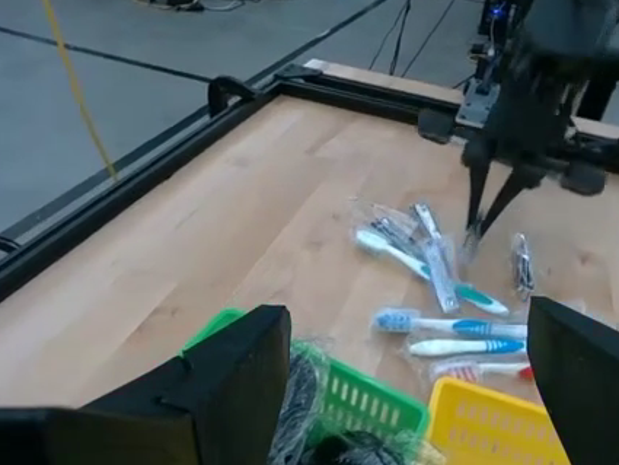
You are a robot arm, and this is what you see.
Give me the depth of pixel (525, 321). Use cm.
39.4 centimeters
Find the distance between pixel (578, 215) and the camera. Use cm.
52.2 centimeters
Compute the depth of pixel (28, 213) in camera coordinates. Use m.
1.893 meters
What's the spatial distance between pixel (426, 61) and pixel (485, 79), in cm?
267.0 centimeters
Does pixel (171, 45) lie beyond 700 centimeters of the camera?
no
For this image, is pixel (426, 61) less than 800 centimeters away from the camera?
yes
